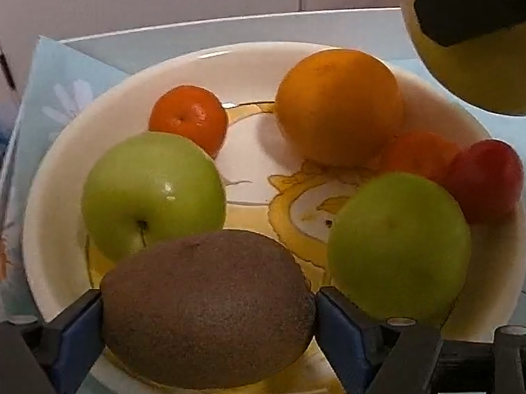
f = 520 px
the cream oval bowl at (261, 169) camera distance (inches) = 9.5
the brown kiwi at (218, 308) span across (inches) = 2.2
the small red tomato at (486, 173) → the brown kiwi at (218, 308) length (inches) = 4.4
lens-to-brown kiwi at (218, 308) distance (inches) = 4.9
